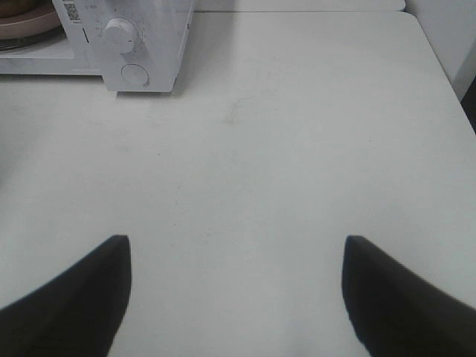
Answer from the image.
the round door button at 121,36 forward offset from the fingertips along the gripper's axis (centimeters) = 36.1
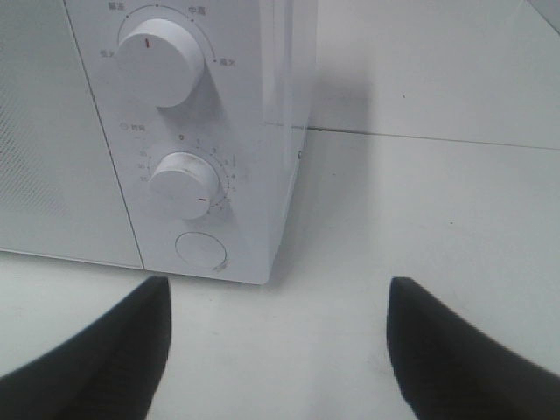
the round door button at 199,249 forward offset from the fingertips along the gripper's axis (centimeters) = 16.3
